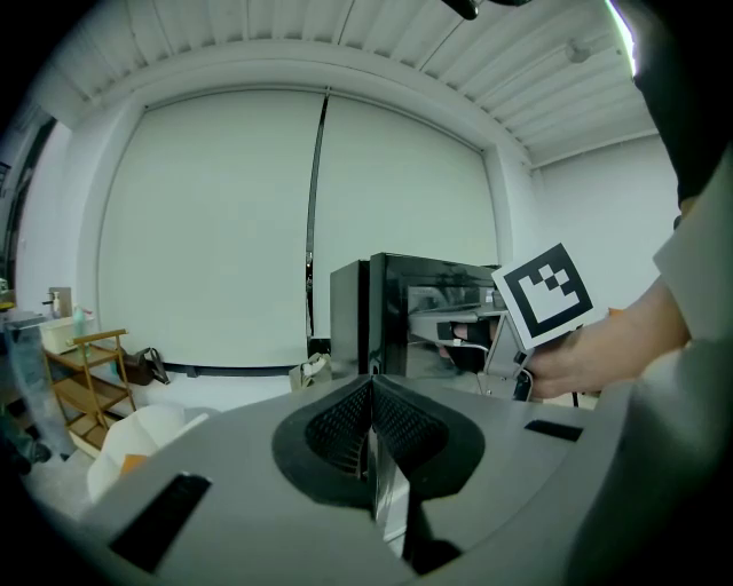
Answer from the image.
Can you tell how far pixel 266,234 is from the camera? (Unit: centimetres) 87.8 centimetres.
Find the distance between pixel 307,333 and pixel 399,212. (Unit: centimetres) 101.0 centimetres.
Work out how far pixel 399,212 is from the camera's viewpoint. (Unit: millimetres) 1137 millimetres.
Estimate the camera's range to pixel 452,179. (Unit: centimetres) 128.0 centimetres.
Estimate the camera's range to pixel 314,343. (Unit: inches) 41.0 inches.
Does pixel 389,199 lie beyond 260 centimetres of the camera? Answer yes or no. No.
